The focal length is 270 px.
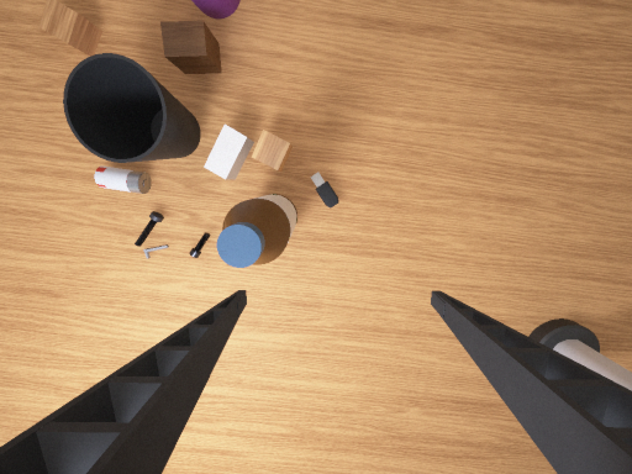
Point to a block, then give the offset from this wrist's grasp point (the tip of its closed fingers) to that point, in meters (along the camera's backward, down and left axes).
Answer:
[272, 151], offset (-0.147, -0.128, 0.061)

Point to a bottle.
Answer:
[248,238]

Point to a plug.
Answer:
(325,190)

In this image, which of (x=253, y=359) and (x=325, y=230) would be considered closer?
(x=325, y=230)

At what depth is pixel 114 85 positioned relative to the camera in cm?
24.9

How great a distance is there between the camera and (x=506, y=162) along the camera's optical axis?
32.8 centimetres

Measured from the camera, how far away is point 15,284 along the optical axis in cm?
35.9

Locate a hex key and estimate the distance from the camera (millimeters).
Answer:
(154, 248), 345 millimeters

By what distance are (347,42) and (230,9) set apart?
0.432 ft

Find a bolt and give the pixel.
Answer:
(199, 246)

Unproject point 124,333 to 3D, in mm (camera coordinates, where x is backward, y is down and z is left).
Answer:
(-374, 136, 270)

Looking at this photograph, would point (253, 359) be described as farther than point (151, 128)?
Yes

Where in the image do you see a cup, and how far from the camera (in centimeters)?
[126, 112], 27.9 centimeters

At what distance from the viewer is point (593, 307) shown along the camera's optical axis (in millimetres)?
367

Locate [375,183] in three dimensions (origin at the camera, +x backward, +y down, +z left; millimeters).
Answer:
(-333, -67, -75)

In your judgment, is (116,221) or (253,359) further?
(253,359)

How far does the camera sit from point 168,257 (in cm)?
35.2

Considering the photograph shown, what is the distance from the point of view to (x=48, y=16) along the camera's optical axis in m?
0.269

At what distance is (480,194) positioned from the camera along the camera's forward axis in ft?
1.102

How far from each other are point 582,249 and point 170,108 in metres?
0.511

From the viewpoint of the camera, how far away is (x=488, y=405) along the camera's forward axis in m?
0.398

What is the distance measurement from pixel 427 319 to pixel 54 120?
21.07 inches

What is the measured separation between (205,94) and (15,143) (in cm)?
24.2
